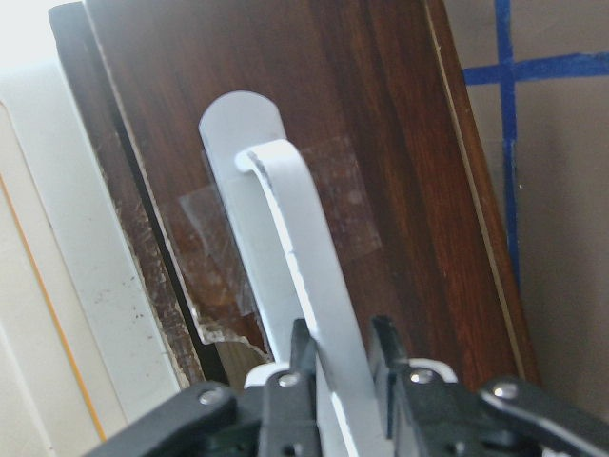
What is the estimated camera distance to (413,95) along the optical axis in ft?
0.826

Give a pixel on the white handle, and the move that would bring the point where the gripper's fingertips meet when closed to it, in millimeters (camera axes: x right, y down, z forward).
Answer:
(295, 248), offset (-17, -32, -23)

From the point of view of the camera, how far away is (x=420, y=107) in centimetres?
25.3

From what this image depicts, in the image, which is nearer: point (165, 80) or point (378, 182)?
point (165, 80)

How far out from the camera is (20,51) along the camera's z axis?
195 mm

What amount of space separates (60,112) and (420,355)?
8.76 inches

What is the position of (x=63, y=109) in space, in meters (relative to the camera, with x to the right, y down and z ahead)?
(-0.111, -0.053, 0.199)

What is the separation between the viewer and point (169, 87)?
193mm

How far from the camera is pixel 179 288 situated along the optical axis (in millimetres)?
213

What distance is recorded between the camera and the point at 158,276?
20.9 centimetres

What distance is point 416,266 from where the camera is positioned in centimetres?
25.5

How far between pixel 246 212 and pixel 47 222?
4.00 inches

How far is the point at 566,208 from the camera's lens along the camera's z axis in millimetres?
228

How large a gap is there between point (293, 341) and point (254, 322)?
0.056 meters

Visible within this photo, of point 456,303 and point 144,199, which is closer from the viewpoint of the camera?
point 144,199

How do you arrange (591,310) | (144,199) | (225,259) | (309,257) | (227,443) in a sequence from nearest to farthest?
1. (227,443)
2. (309,257)
3. (225,259)
4. (144,199)
5. (591,310)

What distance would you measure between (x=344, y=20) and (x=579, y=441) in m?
0.216

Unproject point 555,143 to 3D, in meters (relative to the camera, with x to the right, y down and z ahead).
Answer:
(0.121, -0.042, 0.221)
